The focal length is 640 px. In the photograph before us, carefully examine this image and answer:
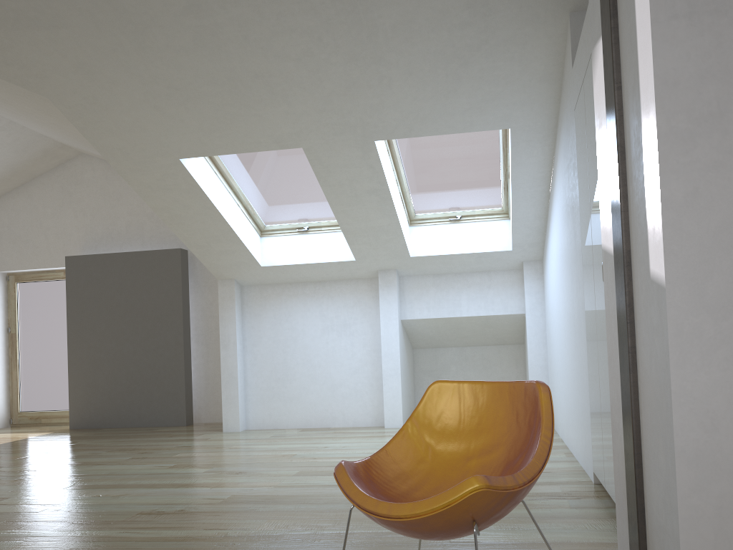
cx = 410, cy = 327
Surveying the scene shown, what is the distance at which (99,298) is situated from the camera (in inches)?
322

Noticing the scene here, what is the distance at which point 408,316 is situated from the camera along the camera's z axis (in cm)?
704

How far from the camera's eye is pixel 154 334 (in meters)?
8.05

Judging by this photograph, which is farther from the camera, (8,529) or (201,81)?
(201,81)

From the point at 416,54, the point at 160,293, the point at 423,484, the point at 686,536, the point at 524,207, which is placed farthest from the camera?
the point at 160,293

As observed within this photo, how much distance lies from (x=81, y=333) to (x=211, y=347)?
1.66 meters

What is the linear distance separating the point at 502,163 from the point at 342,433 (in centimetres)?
312

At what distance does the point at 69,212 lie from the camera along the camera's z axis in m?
8.61

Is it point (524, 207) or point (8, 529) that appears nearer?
point (8, 529)

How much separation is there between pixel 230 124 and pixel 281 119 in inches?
15.9

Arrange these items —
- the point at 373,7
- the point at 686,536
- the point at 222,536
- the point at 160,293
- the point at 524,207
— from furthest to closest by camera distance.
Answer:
1. the point at 160,293
2. the point at 524,207
3. the point at 373,7
4. the point at 222,536
5. the point at 686,536

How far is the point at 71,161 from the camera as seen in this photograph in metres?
8.63

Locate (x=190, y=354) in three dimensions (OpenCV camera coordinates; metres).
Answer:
(-2.82, 0.34, 8.16)

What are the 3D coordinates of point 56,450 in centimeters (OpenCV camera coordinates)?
(-350, 121, 627)

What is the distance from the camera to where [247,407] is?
7290mm

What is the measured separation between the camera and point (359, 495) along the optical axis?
199cm

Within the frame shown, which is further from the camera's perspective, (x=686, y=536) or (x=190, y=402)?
(x=190, y=402)

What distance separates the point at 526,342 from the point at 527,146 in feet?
8.25

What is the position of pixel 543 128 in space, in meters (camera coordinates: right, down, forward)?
(1.01, -1.51, 4.82)

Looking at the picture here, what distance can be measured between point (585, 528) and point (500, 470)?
0.91 metres

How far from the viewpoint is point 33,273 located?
350 inches

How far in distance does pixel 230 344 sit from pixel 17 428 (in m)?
3.75

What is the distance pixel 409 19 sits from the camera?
3926 mm
